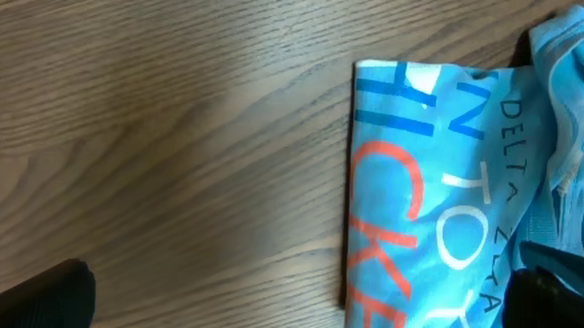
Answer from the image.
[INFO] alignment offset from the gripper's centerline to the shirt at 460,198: right 10 cm, down 8 cm
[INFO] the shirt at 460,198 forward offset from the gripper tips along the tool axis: 15 cm
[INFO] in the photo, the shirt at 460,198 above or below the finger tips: above
